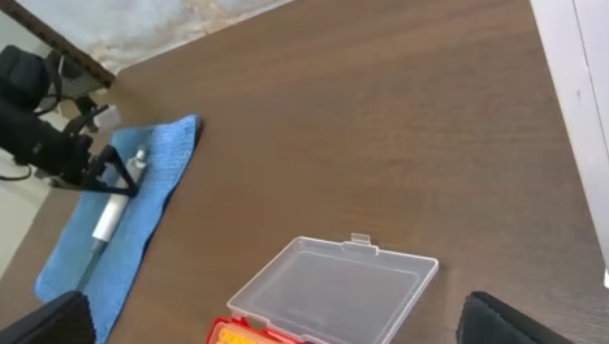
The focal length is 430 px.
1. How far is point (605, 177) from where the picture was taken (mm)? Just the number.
167
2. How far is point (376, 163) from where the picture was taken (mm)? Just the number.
351
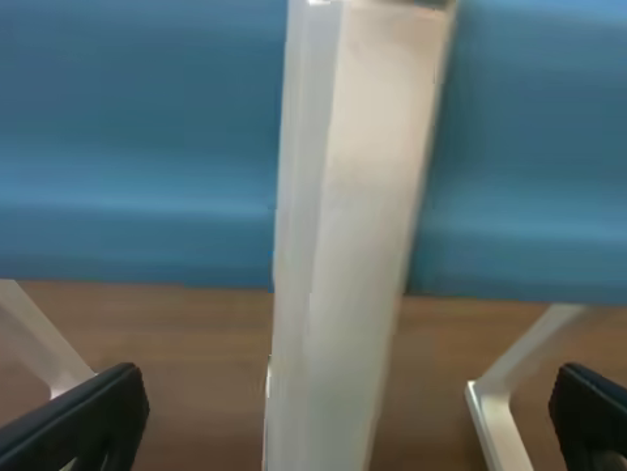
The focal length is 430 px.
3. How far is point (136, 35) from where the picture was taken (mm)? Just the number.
88
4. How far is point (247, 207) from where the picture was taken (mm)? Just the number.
101
